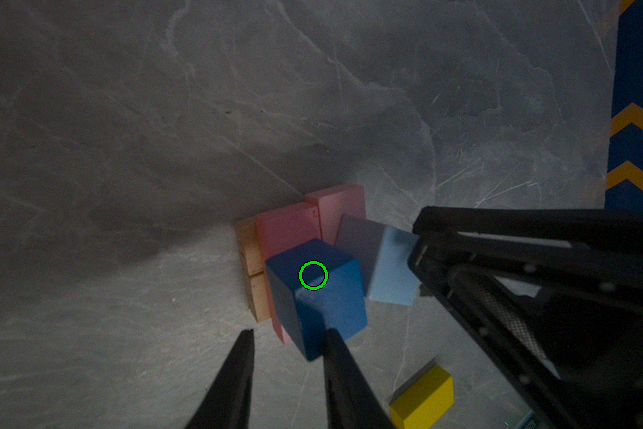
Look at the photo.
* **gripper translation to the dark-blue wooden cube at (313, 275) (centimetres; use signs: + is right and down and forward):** +1.0, -2.2, +1.1
